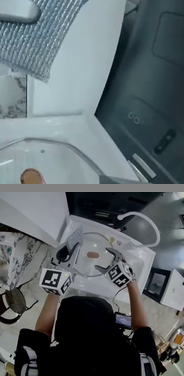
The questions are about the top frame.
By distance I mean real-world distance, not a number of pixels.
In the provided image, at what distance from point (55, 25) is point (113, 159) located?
0.996 ft

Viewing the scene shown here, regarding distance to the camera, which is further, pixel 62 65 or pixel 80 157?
pixel 62 65

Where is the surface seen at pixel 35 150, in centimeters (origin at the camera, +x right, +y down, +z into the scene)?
(-13.6, 15.2, 27.2)

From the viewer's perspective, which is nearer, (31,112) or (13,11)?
(13,11)

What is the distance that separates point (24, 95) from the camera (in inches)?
24.38

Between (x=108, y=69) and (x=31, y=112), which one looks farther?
(x=108, y=69)

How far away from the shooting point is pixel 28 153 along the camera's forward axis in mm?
258

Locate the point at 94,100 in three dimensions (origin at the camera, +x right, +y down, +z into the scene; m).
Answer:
(0.011, 0.030, 0.464)

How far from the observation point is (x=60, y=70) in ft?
1.124

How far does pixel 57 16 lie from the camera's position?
0.418 ft

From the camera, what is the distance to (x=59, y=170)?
0.254m

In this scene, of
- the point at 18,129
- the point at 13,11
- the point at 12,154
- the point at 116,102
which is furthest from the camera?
the point at 116,102

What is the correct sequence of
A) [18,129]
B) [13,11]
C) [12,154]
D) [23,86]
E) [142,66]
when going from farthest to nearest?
[23,86], [142,66], [18,129], [12,154], [13,11]

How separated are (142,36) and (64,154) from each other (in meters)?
0.410

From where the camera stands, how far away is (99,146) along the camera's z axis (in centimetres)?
33.2

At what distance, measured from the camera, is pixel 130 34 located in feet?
1.446

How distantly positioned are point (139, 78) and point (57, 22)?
1.111ft

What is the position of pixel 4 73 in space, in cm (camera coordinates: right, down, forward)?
(-46.8, -12.5, 57.6)

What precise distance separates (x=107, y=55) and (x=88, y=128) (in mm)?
227

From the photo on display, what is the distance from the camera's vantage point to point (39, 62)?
134mm

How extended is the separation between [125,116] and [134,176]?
0.216 metres

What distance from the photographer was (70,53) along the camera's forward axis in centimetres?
33.5

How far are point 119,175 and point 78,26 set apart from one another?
1.199 ft
